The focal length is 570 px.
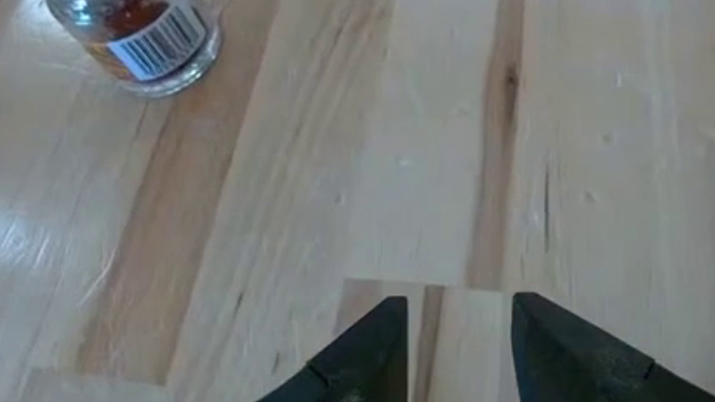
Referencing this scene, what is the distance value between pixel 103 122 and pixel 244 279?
3.38 inches

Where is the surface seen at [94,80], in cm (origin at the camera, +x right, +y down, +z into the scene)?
(-9.6, -4.4, 21.6)

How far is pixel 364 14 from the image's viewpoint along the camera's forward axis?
198mm

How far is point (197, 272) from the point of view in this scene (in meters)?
0.17

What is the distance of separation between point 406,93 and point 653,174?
0.252ft

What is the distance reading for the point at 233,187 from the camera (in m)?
0.18

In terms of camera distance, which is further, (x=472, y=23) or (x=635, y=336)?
(x=472, y=23)

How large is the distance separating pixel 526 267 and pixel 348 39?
0.328 feet

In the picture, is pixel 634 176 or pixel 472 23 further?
pixel 472 23

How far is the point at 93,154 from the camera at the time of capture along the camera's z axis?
0.20 m

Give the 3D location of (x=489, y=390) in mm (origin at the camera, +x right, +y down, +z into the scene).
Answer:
(32, 46, 132)

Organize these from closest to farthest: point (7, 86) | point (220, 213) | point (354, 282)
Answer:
point (354, 282) < point (220, 213) < point (7, 86)

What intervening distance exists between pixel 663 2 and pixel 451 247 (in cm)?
10.5

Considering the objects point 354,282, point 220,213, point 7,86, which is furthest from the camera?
point 7,86

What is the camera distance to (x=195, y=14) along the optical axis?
0.19m

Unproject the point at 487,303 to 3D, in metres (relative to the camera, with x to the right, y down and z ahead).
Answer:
(0.034, 0.026, 0.142)

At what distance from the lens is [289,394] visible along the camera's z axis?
0.07 meters

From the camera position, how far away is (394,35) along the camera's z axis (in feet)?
0.63

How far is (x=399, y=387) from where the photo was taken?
0.09 metres

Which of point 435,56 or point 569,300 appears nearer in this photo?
point 569,300

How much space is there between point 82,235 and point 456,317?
0.12 m

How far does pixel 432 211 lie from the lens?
0.517 ft
